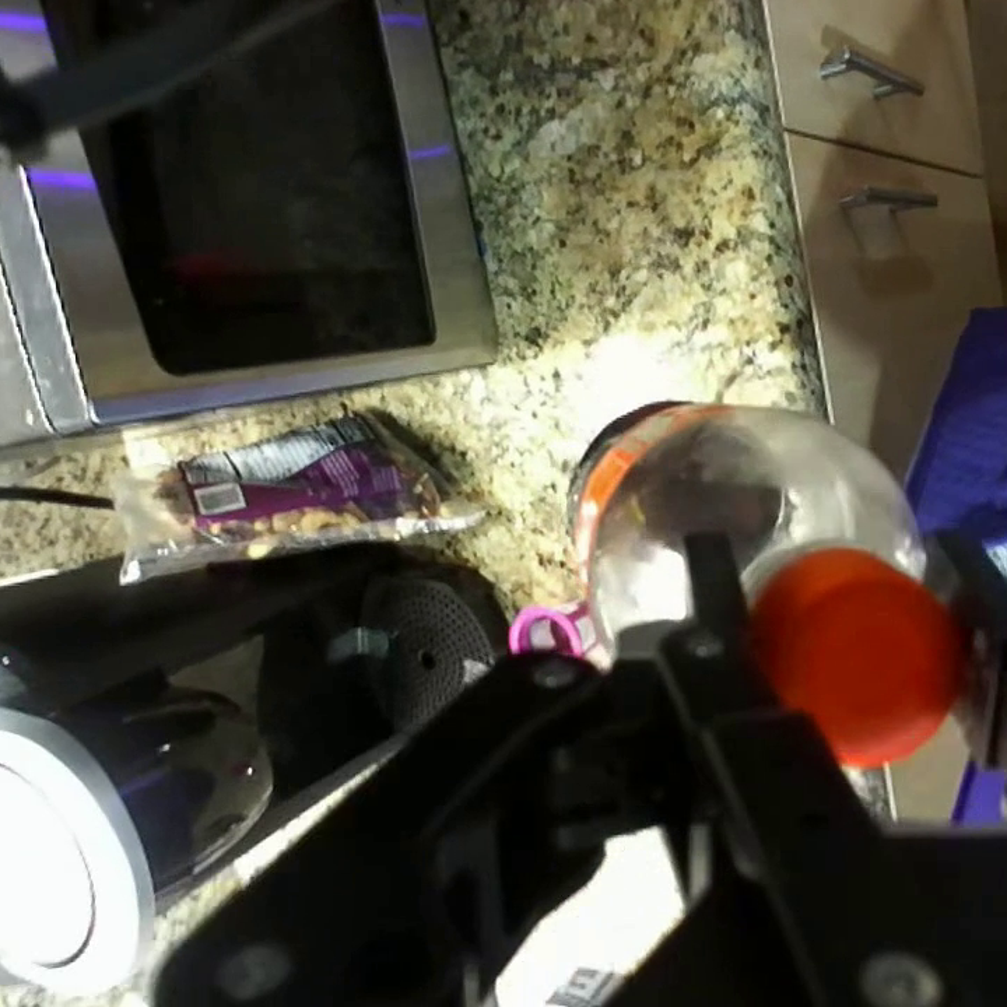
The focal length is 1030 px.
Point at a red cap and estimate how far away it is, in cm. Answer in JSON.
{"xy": [860, 652], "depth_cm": 14.6}
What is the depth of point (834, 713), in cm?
14.5
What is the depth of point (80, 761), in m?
0.482
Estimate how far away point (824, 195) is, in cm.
71.0
